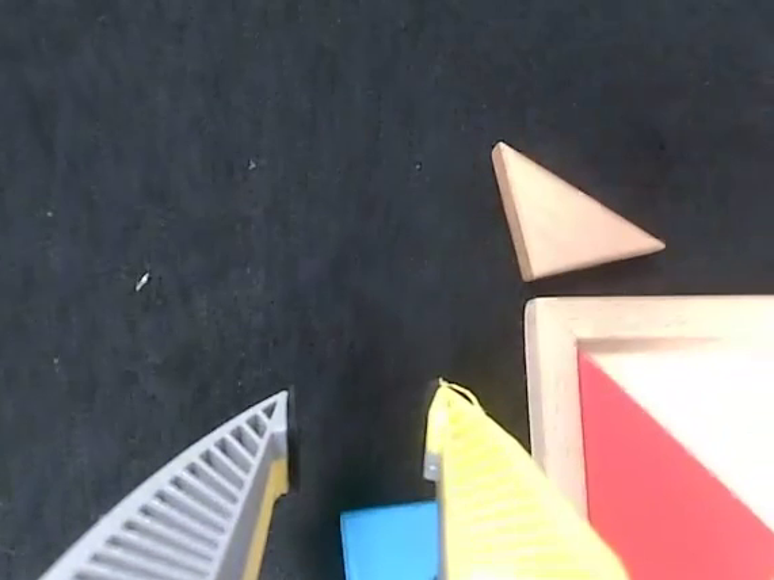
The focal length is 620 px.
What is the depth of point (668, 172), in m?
0.162
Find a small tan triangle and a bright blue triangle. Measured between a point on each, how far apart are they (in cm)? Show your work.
Small tan triangle: pixel (564, 231), depth ≈ 15.0 cm
Bright blue triangle: pixel (389, 542), depth ≈ 14.0 cm
Difference in the image plane ≈ 8.4 cm
Depth difference = 15.0 - 14.0 = 1.0 cm
Total distance = √(difference in the image plane² + depth difference²) = √(8.4² + 1.0²) = 8.5 cm
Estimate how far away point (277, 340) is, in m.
0.151
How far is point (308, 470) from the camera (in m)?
0.147
